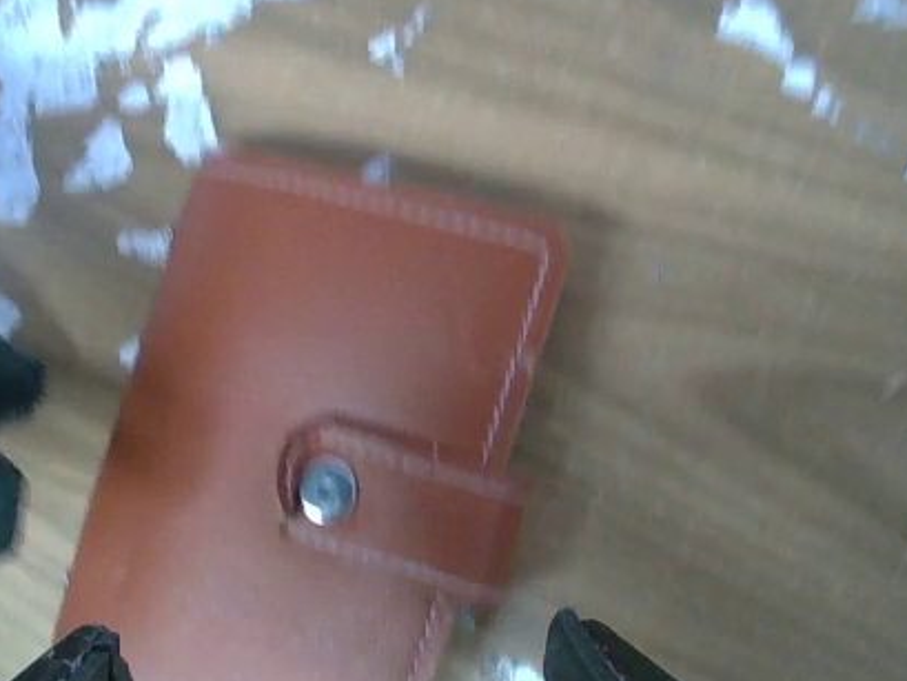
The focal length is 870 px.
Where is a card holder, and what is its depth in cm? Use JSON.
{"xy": [304, 502], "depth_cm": 14.4}
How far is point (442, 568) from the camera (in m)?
0.14
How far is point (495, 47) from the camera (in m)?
0.16
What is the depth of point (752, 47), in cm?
14.4
